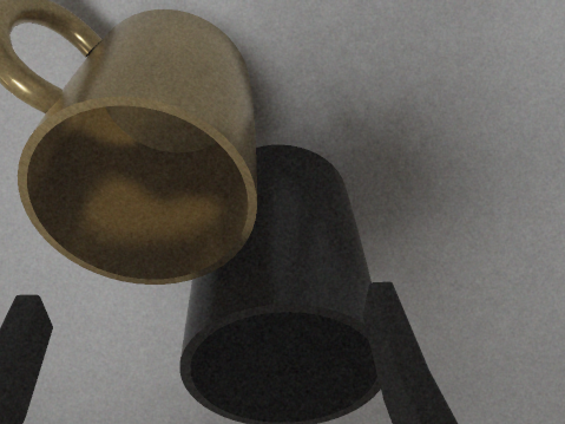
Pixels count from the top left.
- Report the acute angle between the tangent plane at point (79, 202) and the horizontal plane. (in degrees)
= 89
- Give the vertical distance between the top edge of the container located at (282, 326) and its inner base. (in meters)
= 0.10
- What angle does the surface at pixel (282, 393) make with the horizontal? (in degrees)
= 90
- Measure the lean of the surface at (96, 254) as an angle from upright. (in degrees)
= 0
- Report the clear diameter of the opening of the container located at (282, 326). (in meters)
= 0.07
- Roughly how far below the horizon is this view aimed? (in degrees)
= 51
